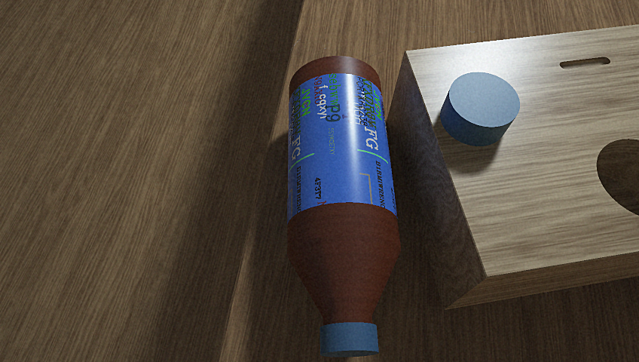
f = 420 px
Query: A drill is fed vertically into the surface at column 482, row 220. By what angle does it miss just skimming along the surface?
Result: 90°
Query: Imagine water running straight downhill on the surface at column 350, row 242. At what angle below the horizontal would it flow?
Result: 29°
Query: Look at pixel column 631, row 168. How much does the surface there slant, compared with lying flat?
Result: 90°
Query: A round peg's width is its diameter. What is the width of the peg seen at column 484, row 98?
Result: 0.04 m
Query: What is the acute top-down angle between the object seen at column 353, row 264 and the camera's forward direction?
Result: 3°
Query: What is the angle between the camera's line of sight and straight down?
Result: 28°
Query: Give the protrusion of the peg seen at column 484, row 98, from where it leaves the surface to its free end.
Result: 0.02 m
